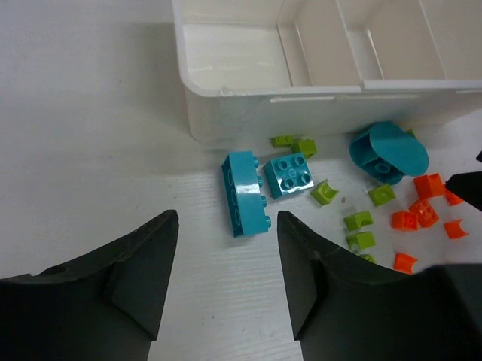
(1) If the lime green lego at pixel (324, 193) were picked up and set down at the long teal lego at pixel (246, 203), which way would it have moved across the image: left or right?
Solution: Left.
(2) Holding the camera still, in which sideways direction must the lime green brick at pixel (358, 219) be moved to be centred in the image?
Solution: Left.
